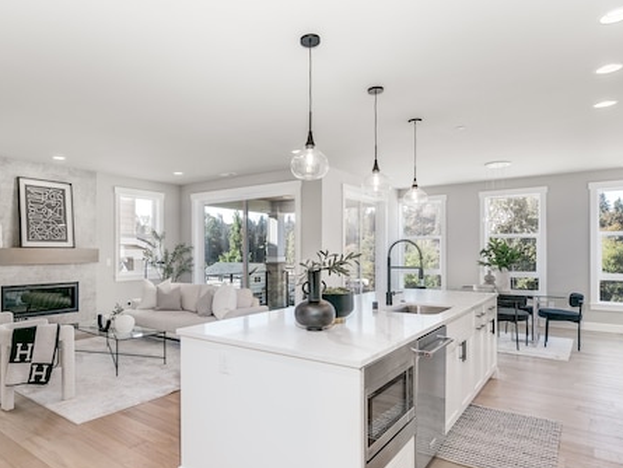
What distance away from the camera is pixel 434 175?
300 inches

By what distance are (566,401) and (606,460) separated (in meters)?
1.15

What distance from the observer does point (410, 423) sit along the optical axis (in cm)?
234

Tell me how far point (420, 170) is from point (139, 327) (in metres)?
4.84

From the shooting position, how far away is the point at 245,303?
564 cm

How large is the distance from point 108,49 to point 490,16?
2301mm

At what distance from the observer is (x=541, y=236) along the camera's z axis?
7851mm

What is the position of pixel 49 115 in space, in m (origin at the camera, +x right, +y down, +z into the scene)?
(-2.50, -1.13, 3.84)

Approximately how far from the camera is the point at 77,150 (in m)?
5.22

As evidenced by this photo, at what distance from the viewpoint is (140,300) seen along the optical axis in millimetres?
6000

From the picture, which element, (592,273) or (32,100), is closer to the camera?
(32,100)

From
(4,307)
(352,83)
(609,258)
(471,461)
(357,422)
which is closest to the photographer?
(357,422)

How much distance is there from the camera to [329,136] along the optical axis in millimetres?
4917

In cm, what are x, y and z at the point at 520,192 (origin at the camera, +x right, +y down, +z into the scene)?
(360, -71, 804)

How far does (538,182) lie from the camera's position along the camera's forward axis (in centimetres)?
792

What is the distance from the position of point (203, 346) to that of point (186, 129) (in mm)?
2972

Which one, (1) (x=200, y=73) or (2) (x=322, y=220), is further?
(2) (x=322, y=220)

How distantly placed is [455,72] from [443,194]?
567 centimetres

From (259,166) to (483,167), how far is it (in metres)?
3.42

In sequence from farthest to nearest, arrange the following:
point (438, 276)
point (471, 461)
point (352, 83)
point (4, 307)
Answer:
point (438, 276) > point (4, 307) > point (352, 83) > point (471, 461)

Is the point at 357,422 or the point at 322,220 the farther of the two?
the point at 322,220

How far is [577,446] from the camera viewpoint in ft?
10.1

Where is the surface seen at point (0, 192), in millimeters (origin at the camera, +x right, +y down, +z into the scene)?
(-4237, -566, 5372)
